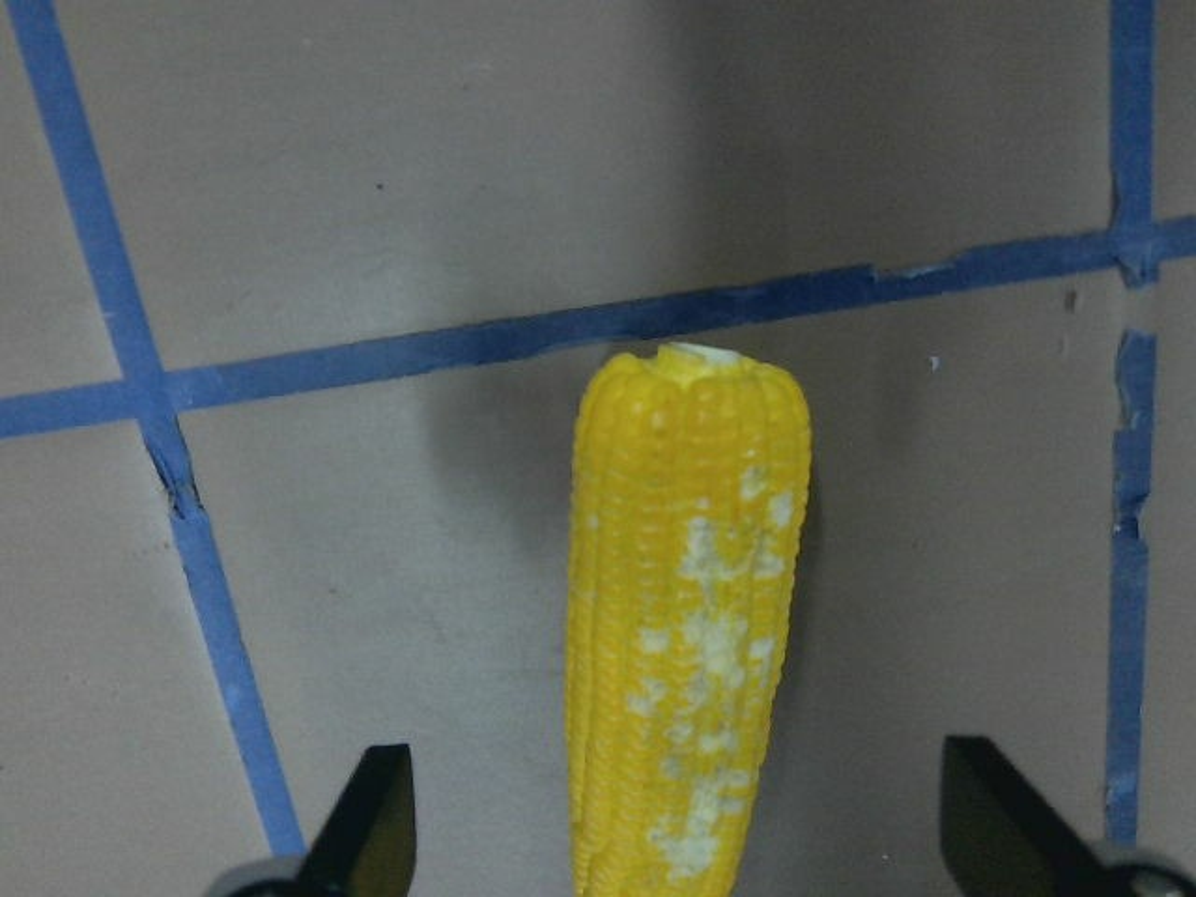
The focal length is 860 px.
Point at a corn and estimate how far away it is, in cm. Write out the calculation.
Position in the image: (692, 449)
Endpoints: (569, 617), (787, 628)
Size in the image = √((787 - 569)² + (628 - 617)²) = 218 px
Real size ≈ 4.7 cm
Depth = focal length × real size / size in the image = 860 × 4.7 / 218 = 18.5 cm
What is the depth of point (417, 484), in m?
0.213
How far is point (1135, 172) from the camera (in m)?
0.197
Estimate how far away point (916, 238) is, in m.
0.199
